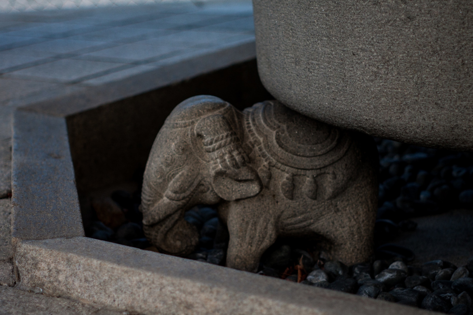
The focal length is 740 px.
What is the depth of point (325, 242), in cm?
123.2
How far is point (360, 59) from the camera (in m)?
0.972
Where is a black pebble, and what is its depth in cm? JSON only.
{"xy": [407, 296], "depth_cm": 107.7}
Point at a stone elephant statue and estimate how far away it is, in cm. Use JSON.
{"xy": [260, 180], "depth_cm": 114.7}
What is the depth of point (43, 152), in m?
1.282
